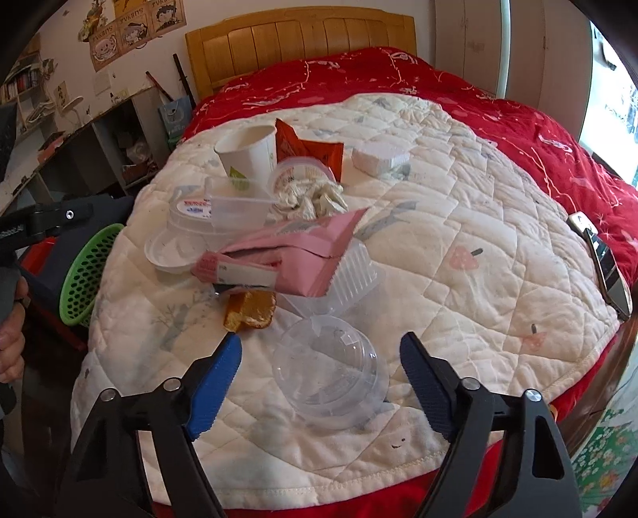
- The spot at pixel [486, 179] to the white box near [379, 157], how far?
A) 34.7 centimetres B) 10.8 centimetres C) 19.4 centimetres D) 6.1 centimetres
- C
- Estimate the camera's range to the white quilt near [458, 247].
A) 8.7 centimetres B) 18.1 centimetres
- B
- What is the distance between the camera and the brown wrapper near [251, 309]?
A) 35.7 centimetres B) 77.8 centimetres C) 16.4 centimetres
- C
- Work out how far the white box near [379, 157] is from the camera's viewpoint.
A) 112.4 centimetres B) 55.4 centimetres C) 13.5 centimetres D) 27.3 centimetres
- D
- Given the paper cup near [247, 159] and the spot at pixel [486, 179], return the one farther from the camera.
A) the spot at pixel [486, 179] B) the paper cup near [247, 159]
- A
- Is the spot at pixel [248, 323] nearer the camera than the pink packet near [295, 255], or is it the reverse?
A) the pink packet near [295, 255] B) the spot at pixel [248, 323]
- A
